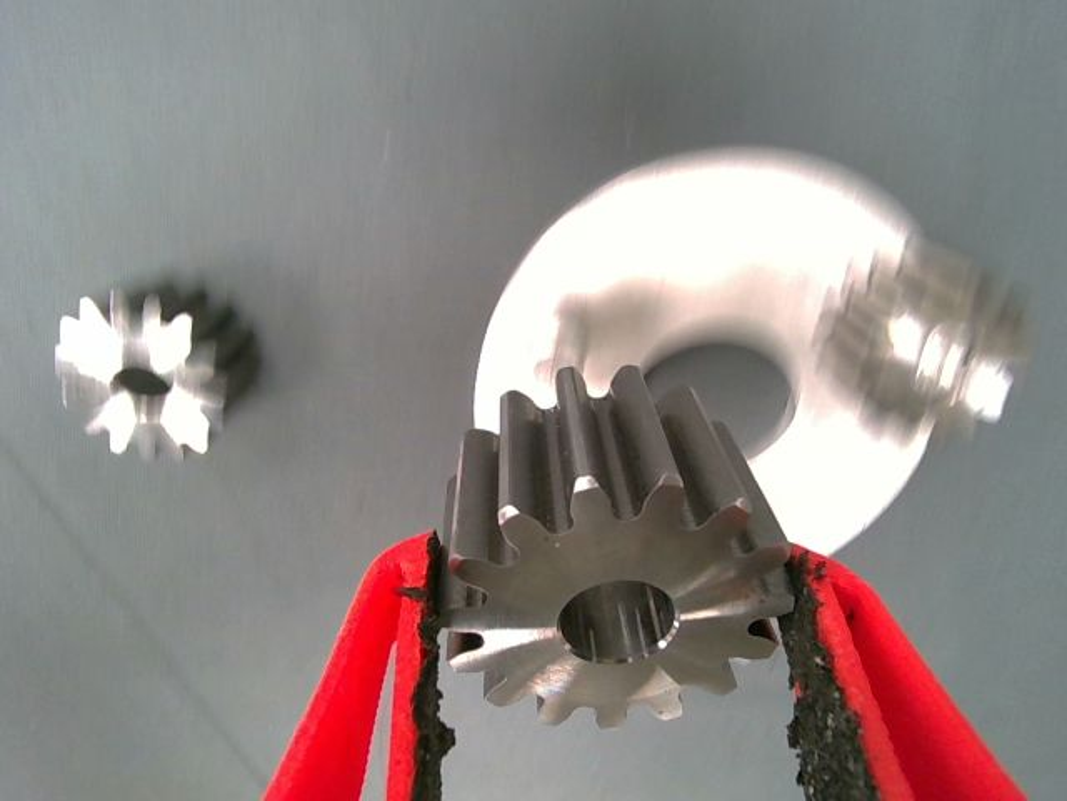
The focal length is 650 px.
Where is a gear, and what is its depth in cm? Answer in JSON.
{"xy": [617, 543], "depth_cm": 7.9}
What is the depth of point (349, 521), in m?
0.22
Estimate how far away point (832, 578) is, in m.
0.08
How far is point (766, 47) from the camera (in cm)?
15.8
